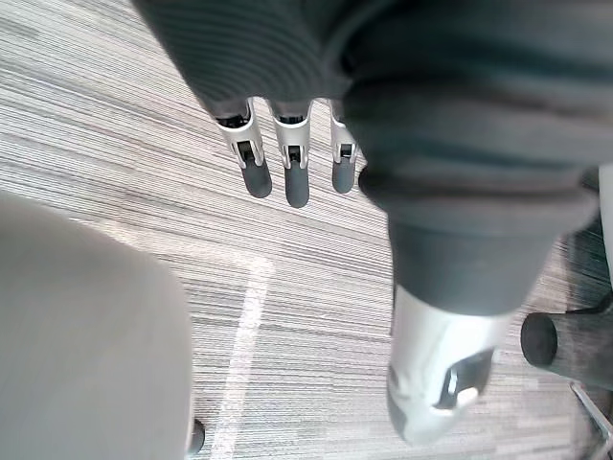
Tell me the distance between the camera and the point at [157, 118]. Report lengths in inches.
19.3 in
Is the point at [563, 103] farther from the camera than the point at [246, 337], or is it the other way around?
The point at [246, 337]
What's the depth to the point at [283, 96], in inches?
3.0 in
